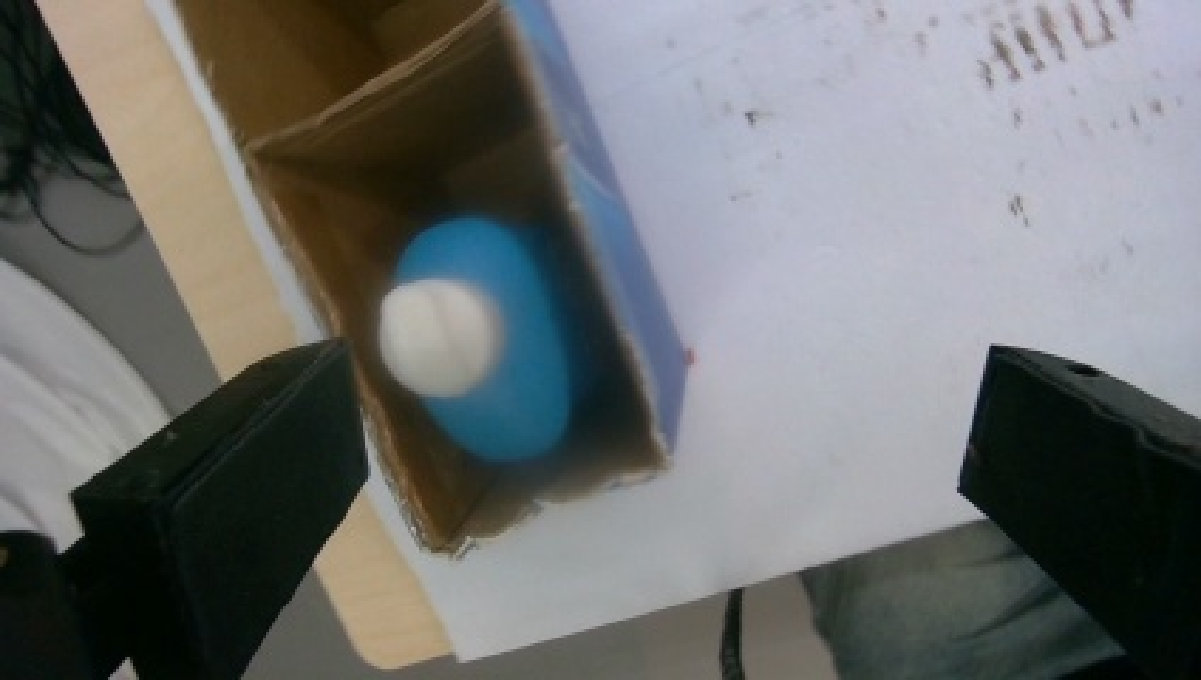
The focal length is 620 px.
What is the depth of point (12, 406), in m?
1.190
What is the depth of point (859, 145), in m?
0.323
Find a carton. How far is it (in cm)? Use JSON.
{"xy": [403, 106], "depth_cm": 21.7}
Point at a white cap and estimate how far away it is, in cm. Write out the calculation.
Position in the image: (440, 318)
Edge pixels: (380, 337), (502, 337)
Size in the image = 502 − 380 = 122 px
Physical size ≈ 3.3 cm
Distance from the camera = focal length × physical size / size in the image = 620 × 3.3 / 122 = 16.8 cm
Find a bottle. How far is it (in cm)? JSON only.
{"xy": [482, 321], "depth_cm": 17.1}
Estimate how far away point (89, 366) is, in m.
1.215
